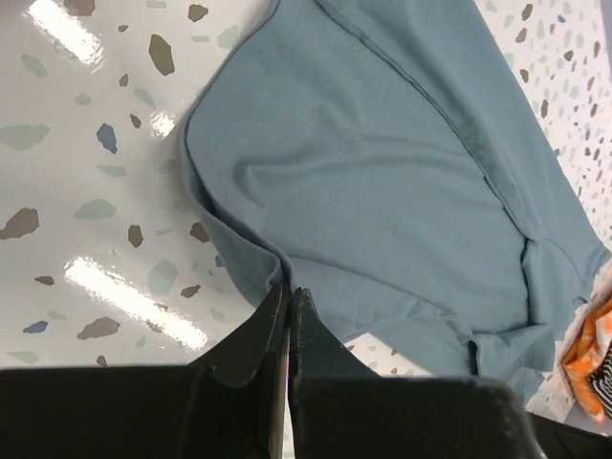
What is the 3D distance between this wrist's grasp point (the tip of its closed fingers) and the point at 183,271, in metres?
0.12

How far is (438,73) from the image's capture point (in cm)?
30.2

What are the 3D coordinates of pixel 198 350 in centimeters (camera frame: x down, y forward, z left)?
(8.3, 26.2, 8.0)

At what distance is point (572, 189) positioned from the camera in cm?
50.6

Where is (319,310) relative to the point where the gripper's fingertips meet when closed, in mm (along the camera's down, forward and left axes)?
(40, 159, -14)

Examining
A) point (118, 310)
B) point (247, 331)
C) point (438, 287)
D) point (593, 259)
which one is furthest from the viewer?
point (593, 259)

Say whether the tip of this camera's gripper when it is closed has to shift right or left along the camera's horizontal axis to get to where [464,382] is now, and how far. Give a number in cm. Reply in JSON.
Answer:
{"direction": "right", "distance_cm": 2.2}

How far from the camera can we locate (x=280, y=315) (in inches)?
4.29

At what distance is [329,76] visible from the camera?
266 millimetres

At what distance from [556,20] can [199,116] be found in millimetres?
416

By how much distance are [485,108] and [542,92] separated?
0.12 meters

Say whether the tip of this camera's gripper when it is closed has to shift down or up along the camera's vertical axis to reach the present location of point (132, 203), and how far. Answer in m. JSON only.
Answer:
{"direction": "up", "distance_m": 0.042}

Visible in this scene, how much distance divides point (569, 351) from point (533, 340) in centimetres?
21.7

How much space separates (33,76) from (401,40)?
235 millimetres

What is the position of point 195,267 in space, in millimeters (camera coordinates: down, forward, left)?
(23, 248, 78)

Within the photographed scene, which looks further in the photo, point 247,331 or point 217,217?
point 217,217

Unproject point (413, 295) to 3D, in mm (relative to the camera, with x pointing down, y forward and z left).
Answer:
(63, 376, -102)

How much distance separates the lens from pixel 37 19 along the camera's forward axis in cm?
17.6

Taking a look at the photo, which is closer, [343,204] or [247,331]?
[247,331]

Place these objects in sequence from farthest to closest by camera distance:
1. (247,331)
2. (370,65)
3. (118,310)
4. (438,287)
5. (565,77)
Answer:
(565,77) → (438,287) → (370,65) → (118,310) → (247,331)

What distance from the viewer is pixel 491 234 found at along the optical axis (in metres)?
0.43

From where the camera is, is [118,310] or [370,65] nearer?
[118,310]

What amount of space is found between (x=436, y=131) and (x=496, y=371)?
312 mm

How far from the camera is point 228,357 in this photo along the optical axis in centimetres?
7.9

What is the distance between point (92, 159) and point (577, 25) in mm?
528

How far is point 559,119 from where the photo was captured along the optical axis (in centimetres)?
45.9

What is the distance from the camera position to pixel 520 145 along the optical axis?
41.4 centimetres
